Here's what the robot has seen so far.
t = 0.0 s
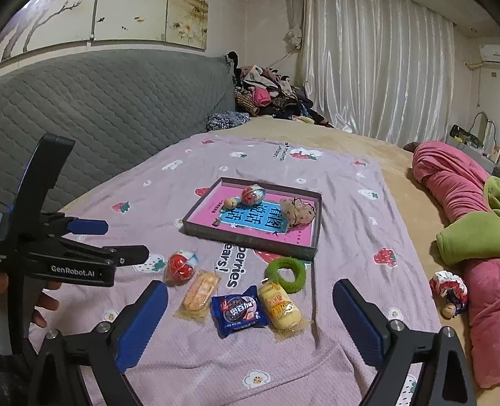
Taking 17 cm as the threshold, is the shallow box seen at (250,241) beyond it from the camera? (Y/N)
Y
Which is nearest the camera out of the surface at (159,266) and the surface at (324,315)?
the surface at (324,315)
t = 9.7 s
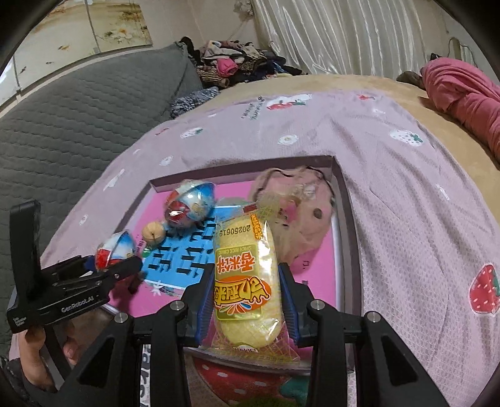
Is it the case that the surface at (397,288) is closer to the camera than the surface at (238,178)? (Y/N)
Y
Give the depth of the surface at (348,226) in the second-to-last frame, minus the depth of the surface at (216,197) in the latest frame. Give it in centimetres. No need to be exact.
23 cm
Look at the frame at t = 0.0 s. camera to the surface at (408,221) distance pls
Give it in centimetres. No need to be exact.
52 cm
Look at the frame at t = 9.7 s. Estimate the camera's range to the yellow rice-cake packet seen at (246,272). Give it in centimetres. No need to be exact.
10 cm
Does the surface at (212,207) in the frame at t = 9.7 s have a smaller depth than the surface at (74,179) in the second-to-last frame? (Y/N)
Y
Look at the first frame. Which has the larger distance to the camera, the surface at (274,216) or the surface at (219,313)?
the surface at (274,216)
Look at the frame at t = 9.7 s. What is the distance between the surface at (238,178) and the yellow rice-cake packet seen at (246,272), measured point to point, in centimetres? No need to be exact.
19 cm
